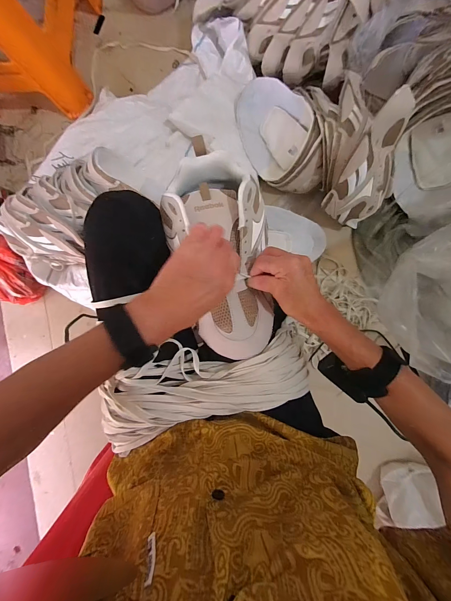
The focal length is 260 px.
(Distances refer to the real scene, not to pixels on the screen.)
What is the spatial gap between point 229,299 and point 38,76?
79.7cm

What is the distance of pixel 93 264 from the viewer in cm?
31.9

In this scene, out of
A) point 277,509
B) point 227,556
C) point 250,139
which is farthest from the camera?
point 250,139

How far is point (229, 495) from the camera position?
261 mm

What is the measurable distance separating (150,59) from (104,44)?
0.131m

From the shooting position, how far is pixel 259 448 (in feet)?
1.039

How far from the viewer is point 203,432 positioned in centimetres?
33.3

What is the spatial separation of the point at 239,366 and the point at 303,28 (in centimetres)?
75.1

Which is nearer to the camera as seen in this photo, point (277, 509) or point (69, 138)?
point (277, 509)

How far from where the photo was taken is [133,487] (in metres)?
0.300

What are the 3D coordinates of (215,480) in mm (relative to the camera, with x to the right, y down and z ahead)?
(-10, 187, 268)

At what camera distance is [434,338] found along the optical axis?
516 millimetres

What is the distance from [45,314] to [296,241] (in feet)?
2.516

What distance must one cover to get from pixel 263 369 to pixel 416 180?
1.958ft

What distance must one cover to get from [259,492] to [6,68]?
1.173m

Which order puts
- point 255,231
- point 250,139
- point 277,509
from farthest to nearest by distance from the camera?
point 250,139 → point 255,231 → point 277,509

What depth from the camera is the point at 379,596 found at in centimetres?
16.6

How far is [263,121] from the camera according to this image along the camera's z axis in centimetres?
66.0

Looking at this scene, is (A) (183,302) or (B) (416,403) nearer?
(A) (183,302)

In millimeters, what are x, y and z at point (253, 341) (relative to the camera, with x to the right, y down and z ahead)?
(36, 53, 332)

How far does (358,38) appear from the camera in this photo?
0.556 meters

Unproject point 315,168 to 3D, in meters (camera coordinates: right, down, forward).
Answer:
(0.203, -0.299, 0.585)

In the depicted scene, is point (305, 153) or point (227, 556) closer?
point (227, 556)
